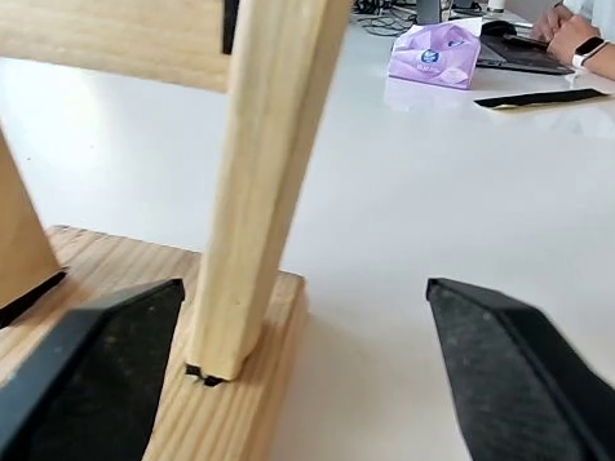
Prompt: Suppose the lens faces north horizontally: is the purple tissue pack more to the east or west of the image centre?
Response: East.

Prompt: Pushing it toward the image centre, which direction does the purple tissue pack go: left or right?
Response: Left.

